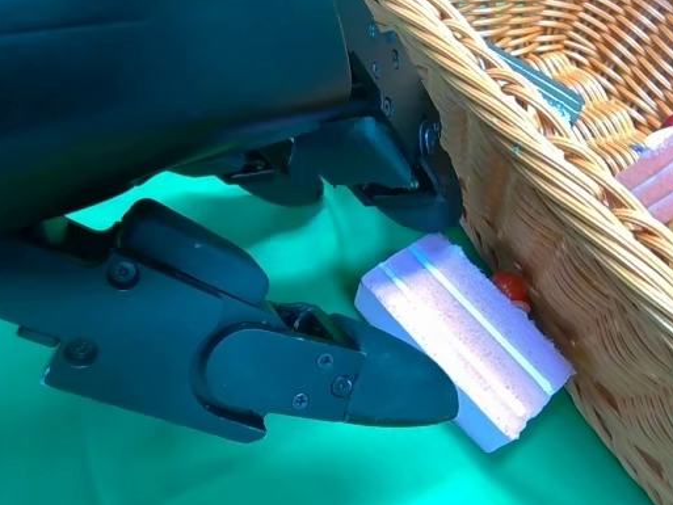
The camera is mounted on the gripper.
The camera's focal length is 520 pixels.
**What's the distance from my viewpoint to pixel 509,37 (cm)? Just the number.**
27.2

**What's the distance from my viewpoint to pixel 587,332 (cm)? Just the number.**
15.5

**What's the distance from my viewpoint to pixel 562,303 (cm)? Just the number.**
16.0

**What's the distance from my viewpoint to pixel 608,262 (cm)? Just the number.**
10.9

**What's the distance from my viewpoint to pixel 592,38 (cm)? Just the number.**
27.8

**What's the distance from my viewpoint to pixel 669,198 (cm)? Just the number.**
17.6

